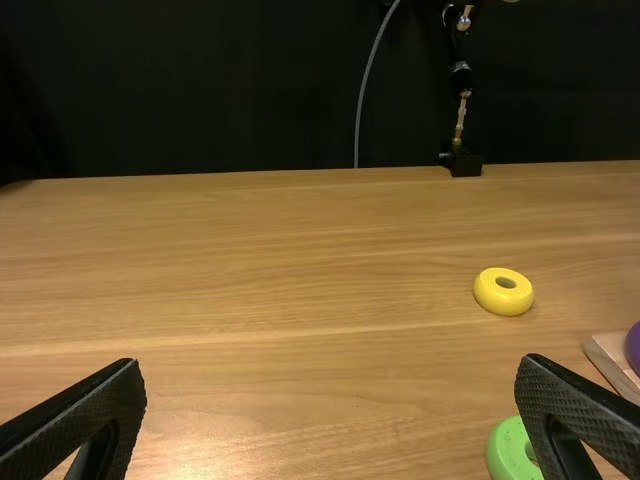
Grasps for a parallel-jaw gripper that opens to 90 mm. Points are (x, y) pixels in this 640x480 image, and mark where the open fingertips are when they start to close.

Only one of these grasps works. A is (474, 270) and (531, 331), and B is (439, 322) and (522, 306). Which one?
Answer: A

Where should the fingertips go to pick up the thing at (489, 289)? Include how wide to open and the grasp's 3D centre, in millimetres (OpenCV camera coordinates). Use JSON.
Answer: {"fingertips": [[460, 285], [544, 311]], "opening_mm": 70, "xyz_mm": [154, 52, 338]}

